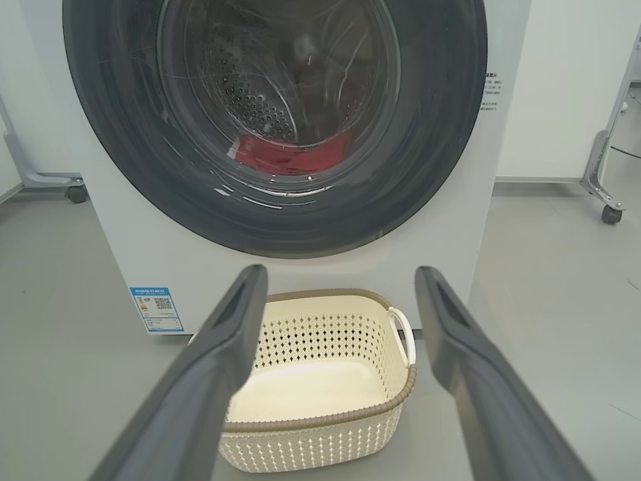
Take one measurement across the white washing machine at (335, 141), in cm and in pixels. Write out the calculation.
Real size ~ 58.2 cm
Endpoints: (69, 141), (500, 141)
Apparent size = 500 - 69 = 431 px
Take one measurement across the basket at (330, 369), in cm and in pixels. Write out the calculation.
Real size ~ 26.7 cm
Endpoints: (293, 469), (360, 290)
Apparent size = sqrt((360 - 293)**2 + (469 - 290)**2) = 191 px
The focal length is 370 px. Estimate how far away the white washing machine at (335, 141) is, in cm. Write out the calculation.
Depth = focal length * real size / apparent size = 370 * 58.2 / 431 = 50.0 cm
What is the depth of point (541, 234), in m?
1.050
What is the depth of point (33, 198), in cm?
126.7
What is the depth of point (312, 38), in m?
0.480
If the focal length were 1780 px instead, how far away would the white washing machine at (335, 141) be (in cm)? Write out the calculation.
Depth = focal length * real size / apparent size = 1780 * 58.2 / 431 = 240.4 cm
